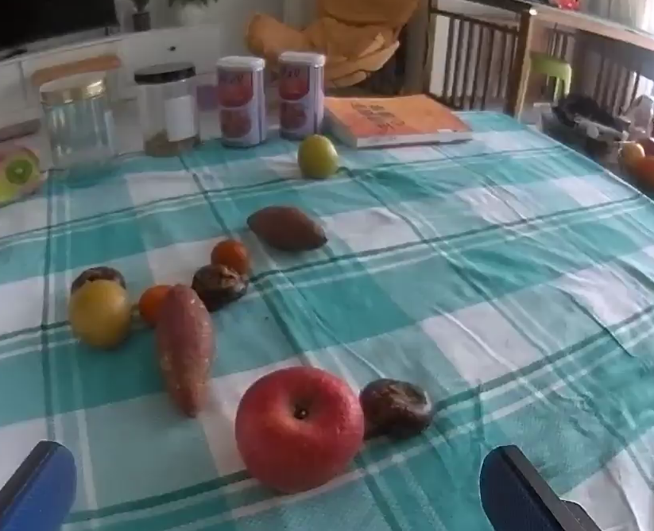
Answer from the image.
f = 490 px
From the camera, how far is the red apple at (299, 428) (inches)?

Around 9.0 inches.

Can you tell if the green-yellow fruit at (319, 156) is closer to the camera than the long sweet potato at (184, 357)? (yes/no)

no

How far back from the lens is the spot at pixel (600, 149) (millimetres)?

The camera is 901 millimetres from the spot at pixel (600, 149).

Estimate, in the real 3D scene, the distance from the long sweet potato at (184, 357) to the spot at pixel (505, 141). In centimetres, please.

Around 65.6 centimetres.

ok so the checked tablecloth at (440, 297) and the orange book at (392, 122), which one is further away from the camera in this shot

That would be the orange book.

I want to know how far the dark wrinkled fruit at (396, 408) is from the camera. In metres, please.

Roughly 0.275 metres.

